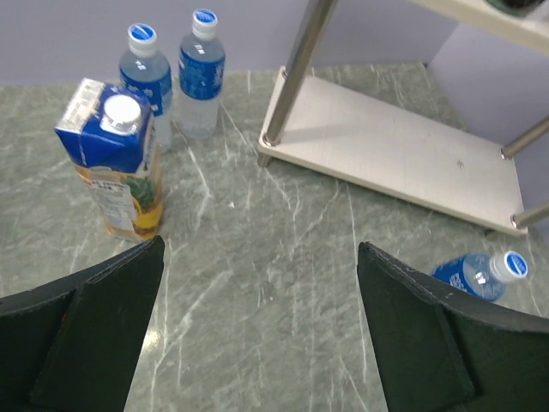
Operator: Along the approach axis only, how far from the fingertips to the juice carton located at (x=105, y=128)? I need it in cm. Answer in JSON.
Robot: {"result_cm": 15.1}
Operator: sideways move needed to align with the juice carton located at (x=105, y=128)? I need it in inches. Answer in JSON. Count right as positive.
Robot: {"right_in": -5.5}
